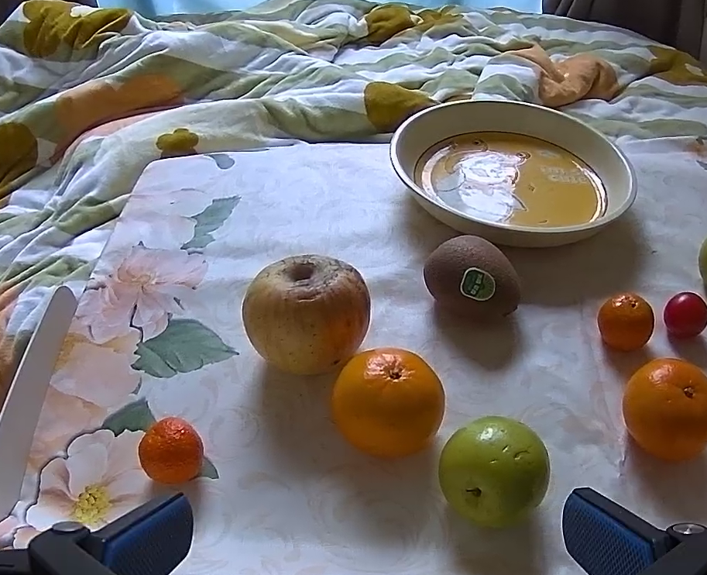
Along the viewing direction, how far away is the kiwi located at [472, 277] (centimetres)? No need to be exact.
34

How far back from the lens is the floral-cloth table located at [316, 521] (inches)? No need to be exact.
11

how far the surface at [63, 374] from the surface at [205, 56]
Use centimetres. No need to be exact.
80

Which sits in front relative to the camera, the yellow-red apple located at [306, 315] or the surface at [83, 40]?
yellow-red apple located at [306, 315]

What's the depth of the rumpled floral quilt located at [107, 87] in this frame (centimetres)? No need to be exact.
92

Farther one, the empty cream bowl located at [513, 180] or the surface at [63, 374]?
empty cream bowl located at [513, 180]

